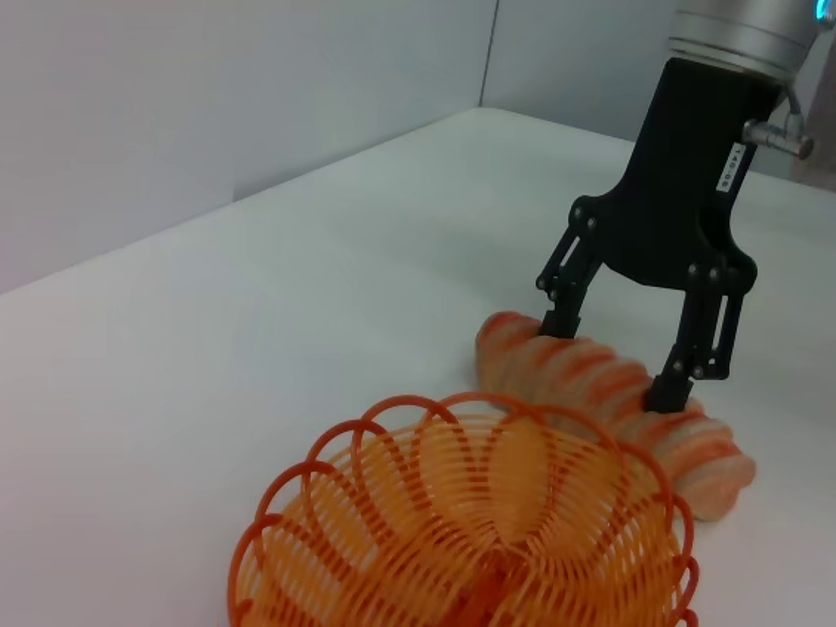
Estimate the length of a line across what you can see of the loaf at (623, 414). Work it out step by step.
Real size ≈ 13.0 cm
Edge pixels: (481, 329), (746, 487)
Apparent size = sqrt((746 - 481)^2 + (487 - 329)^2) = 309 px
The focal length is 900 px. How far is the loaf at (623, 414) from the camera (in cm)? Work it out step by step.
Depth = focal length * real size / apparent size = 900 * 13.0 / 309 = 37.9 cm
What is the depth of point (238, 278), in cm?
51.0
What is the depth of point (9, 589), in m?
0.297
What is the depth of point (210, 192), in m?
0.580
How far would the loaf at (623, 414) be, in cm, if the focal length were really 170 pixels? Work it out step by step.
Depth = focal length * real size / apparent size = 170 * 13.0 / 309 = 7.2 cm
